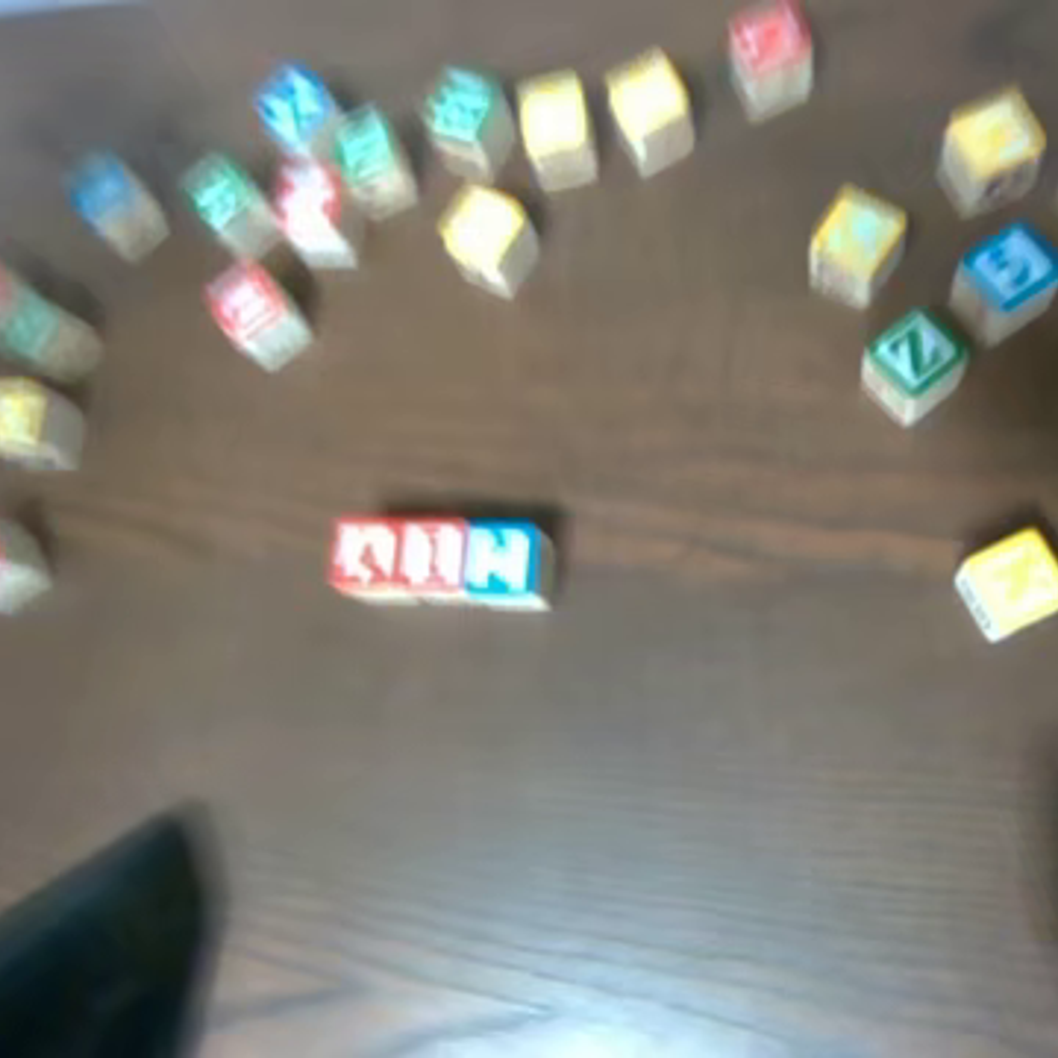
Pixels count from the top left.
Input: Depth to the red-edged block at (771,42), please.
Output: It's 429 mm away.
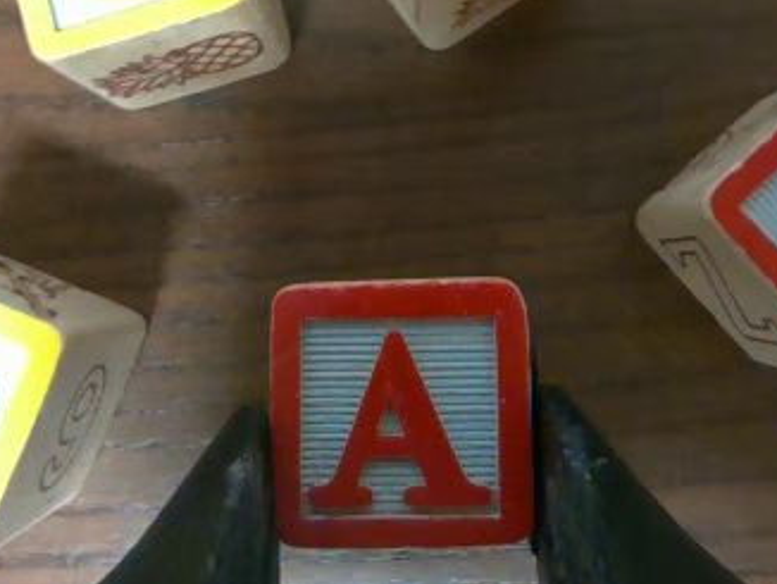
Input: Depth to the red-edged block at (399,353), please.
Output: It's 89 mm away.
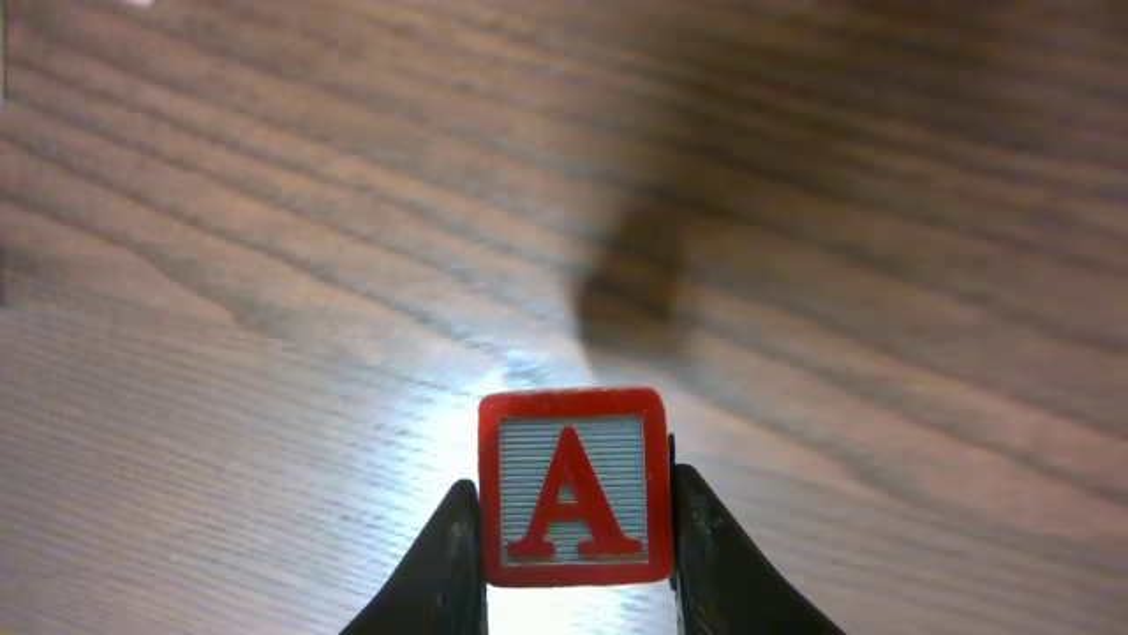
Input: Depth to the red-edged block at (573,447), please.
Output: It's 88 mm away.
